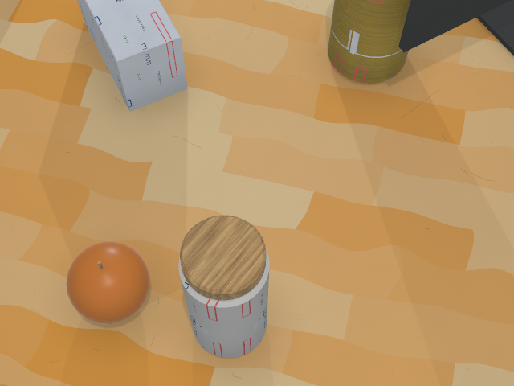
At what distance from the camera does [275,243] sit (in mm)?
631

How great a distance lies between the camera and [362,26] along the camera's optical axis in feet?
2.109

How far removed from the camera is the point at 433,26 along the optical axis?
0.618 meters

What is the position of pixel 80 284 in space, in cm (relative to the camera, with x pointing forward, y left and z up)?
(55.2, 13.7, -7.1)

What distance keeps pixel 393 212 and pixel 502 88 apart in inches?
7.34

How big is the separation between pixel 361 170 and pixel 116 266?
0.818 ft

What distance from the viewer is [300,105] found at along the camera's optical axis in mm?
704

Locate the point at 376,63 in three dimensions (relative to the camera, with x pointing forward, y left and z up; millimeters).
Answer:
(682, -114, 124)

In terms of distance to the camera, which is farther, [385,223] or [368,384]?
[385,223]

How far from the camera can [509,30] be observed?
29.05 inches

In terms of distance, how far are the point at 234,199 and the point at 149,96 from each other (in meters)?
0.137

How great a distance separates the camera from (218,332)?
51.9 cm

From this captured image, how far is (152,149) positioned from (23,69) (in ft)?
0.554

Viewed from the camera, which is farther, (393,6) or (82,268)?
(393,6)

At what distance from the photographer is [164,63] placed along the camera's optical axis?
0.664 meters

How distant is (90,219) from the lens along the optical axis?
2.108ft

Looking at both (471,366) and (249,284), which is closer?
(249,284)
